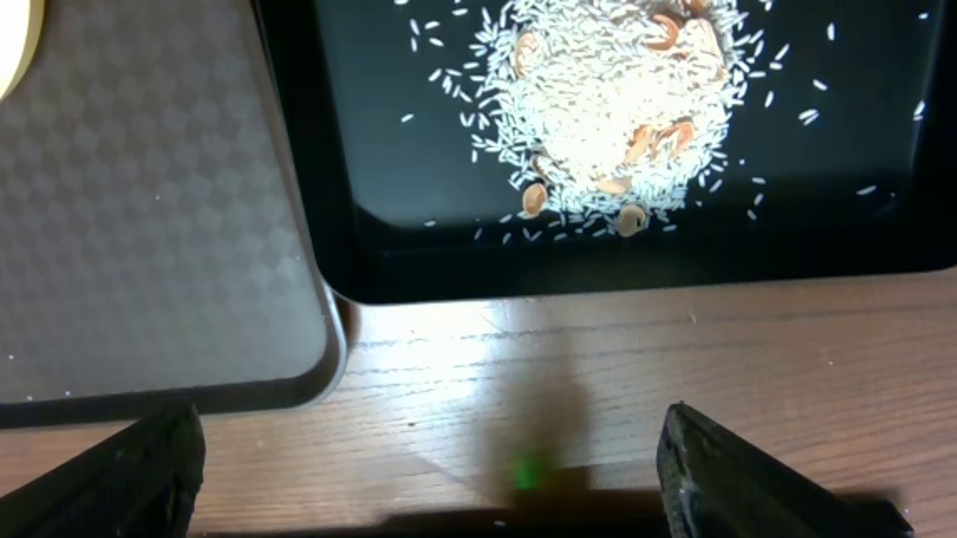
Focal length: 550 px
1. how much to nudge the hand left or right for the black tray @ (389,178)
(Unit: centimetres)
Left by 1.8 centimetres
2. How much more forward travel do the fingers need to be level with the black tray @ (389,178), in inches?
About 7.3 inches
